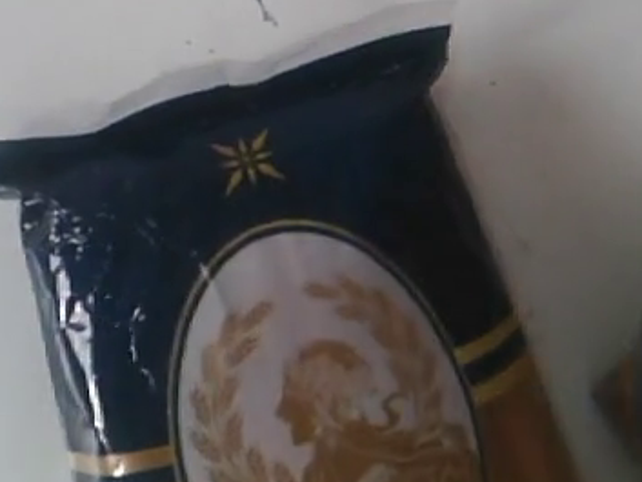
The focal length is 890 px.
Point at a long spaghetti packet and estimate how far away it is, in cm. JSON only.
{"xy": [300, 399], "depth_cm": 15.8}
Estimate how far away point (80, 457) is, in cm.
16.3
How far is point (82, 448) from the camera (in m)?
0.162
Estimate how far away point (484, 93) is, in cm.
21.1
